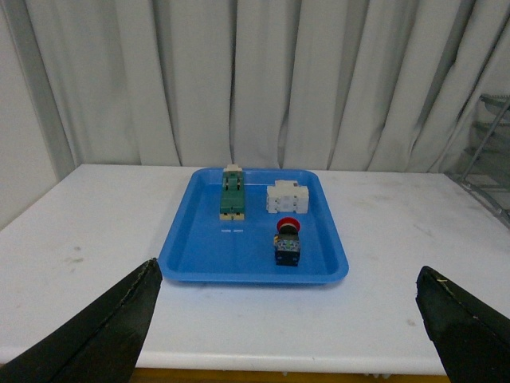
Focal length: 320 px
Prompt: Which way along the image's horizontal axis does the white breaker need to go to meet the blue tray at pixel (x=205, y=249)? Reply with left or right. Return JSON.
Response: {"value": "left"}

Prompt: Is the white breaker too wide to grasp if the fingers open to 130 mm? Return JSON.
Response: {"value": false}

